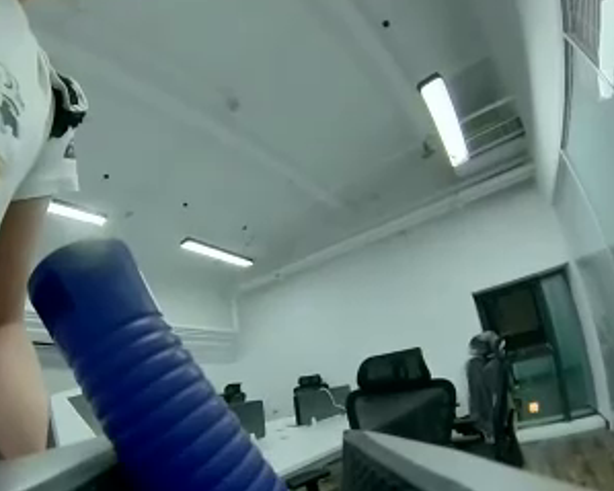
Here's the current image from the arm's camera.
**Where along the depth axis is the surface at (300, 33), counting from the camera?
Options: 2.41 m | 4.07 m | 1.43 m**
2.41 m

**Where along the depth axis is the surface at (335, 157), counting from the camera?
Options: 3.66 m | 2.41 m**
3.66 m

**Where along the depth axis is the surface at (204, 360), counting from the camera?
Options: 7.10 m | 4.96 m**
4.96 m

